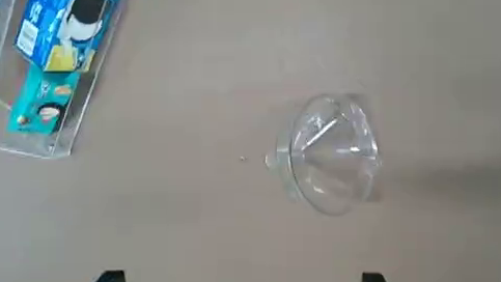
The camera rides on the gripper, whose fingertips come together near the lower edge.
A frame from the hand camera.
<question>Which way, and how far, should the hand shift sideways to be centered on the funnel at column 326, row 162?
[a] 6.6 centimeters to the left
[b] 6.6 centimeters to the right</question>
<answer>b</answer>
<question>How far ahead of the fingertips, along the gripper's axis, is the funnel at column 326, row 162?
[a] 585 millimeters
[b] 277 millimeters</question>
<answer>b</answer>
